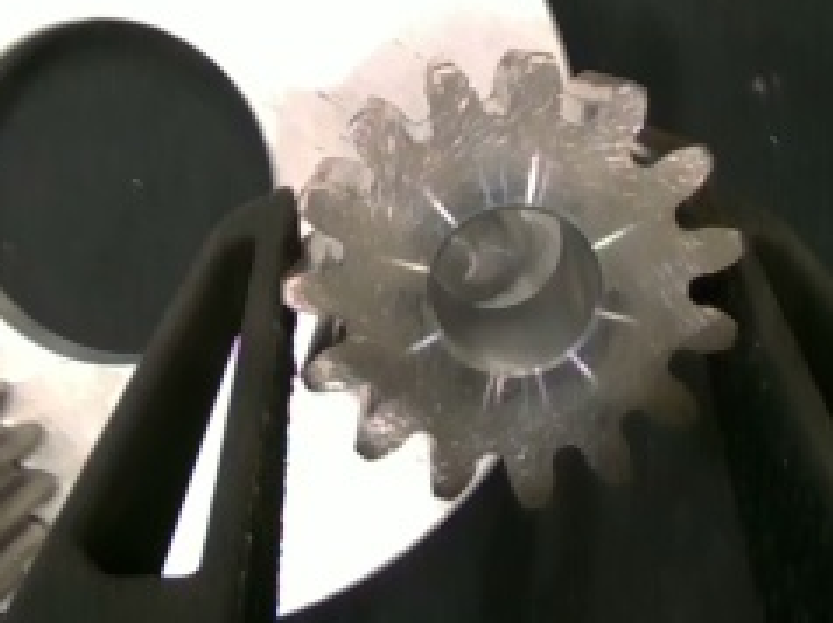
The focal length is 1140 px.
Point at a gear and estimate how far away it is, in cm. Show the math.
Location: (498, 271)
Edges: (498, 457), (533, 53)
Size in the image = √((533 − 498)² + (457 − 53)²) = 406 px
Actual size ≈ 3.7 cm
Depth = focal length × actual size / size in the image = 1140 × 3.7 / 406 = 10.4 cm
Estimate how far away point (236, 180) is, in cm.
16.9
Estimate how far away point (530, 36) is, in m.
0.15
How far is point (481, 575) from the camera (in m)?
0.17
